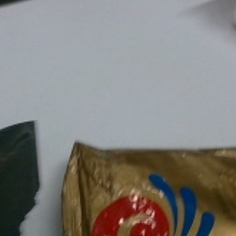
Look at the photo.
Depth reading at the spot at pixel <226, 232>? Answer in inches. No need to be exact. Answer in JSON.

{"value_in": 6}

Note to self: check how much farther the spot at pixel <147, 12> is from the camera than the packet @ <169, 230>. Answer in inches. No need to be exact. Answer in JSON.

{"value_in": 9}

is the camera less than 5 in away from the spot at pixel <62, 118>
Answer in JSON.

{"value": false}

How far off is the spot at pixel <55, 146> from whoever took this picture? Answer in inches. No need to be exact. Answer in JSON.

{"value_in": 8}

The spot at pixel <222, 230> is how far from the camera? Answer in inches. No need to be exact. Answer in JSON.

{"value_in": 6}

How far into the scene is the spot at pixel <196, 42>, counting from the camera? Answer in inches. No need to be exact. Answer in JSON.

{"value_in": 13}

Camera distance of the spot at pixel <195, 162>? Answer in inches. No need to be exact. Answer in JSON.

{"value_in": 7}

